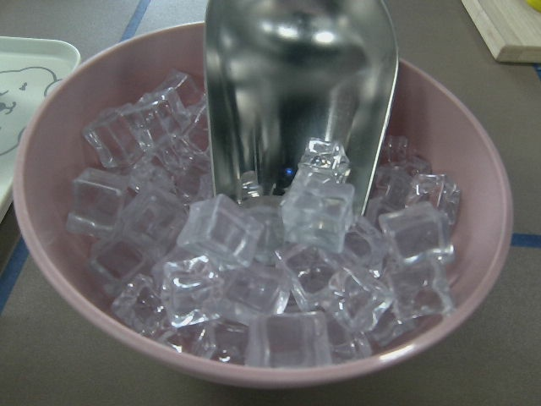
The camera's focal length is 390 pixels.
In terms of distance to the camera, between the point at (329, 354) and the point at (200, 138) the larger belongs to the point at (200, 138).
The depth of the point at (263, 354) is 0.148 m.
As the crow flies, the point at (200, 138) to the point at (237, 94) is 0.032 m.
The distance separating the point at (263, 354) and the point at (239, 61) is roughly 0.139 m.
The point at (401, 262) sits 0.178 m from the camera.
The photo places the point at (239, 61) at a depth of 0.198 m.
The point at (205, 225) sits 0.165 m from the camera.
